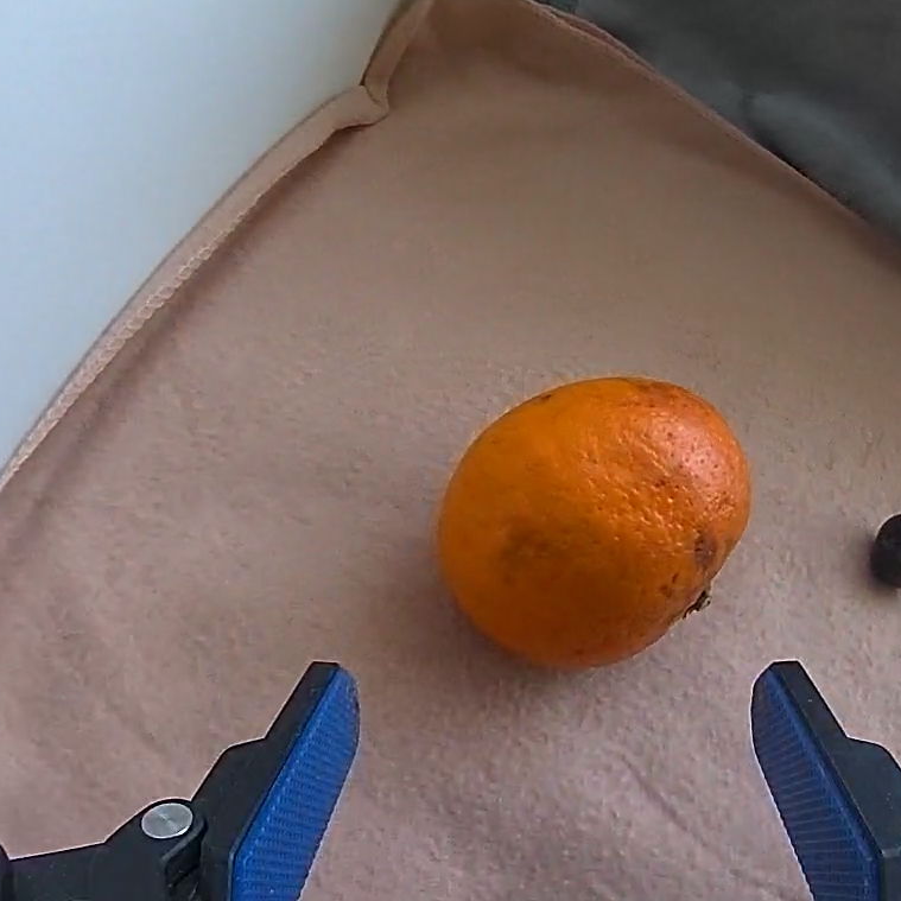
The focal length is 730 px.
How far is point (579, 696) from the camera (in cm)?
17.9
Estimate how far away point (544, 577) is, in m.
0.139
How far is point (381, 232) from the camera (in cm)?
22.1
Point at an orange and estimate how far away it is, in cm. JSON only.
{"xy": [595, 521], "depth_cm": 13.5}
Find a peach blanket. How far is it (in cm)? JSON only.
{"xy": [452, 230], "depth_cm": 23.0}
